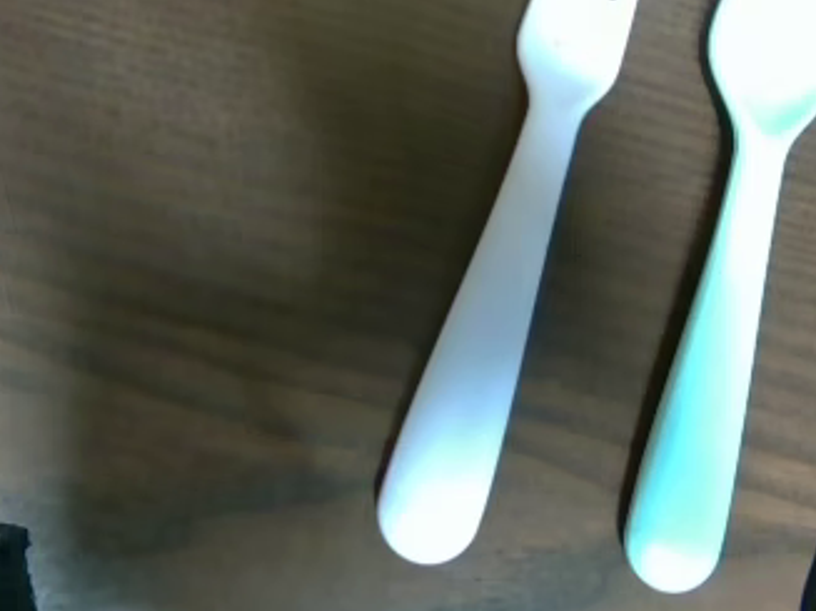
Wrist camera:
Query: Robot, how far forward along the gripper's pointing direction is the fork seen at (577, 18) from your fingertips, in cm?
Result: about 13.0 centimetres
Query: Before grasping the fork seen at (577, 18), what lateral and vertical alignment move is needed, in cm?
Result: right: 4.1 centimetres and up: 4.5 centimetres
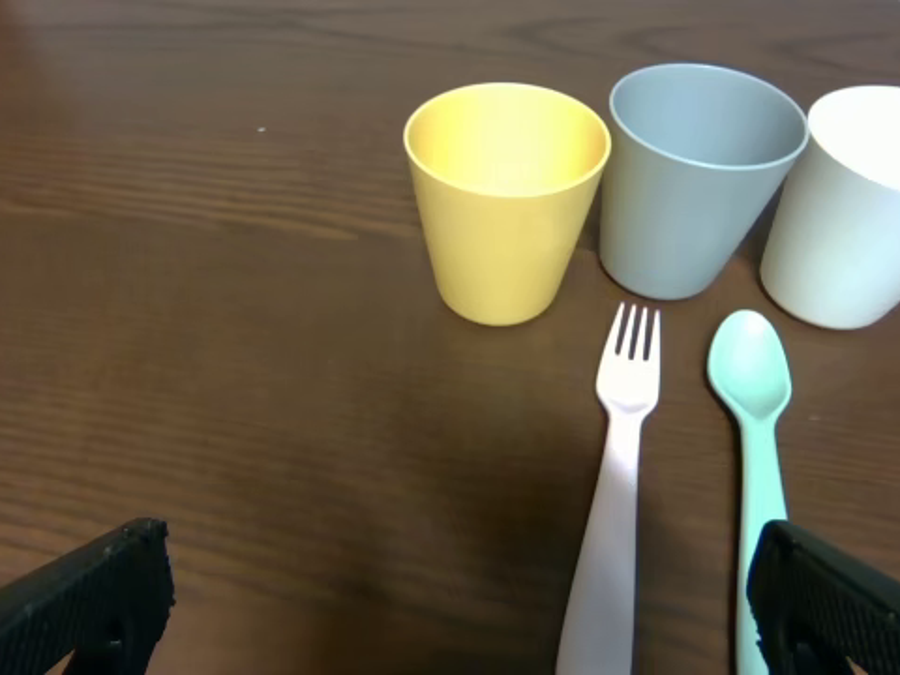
Query: Robot, how far forward along the gripper's pointing direction is the fork seen at (600, 612) from your fingertips, in cm?
Result: about 6.5 centimetres
Query: Before grasping the fork seen at (600, 612), what lateral and vertical alignment move is needed, in cm?
Result: right: 4.8 centimetres and down: 9.2 centimetres
